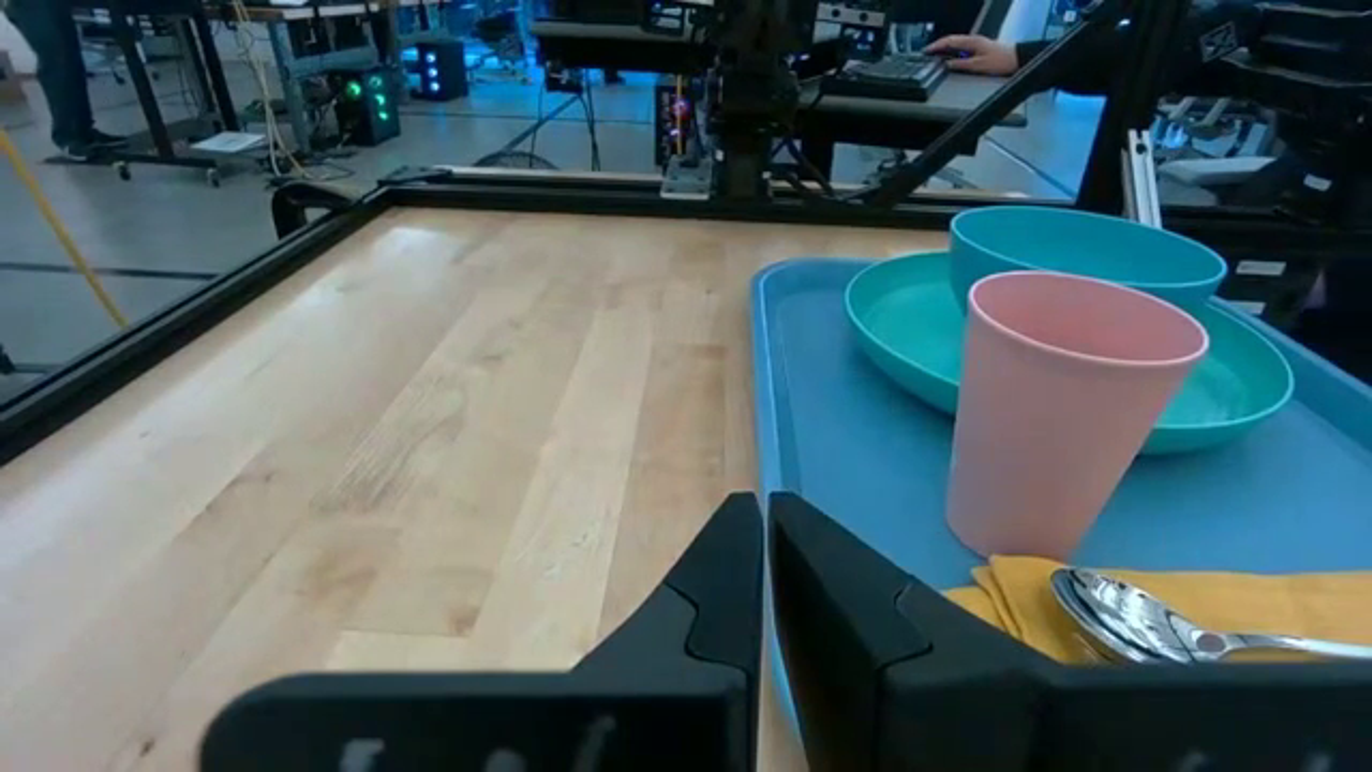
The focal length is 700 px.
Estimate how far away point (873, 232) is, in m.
0.687
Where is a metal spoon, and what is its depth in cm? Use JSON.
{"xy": [1141, 631], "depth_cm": 25.7}
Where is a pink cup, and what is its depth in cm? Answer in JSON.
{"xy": [1036, 490], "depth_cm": 28.0}
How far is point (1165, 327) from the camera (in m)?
0.268
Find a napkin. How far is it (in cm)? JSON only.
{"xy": [1298, 603], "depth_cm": 27.1}
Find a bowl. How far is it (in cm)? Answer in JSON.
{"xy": [1126, 254], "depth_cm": 45.2}
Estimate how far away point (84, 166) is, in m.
3.669
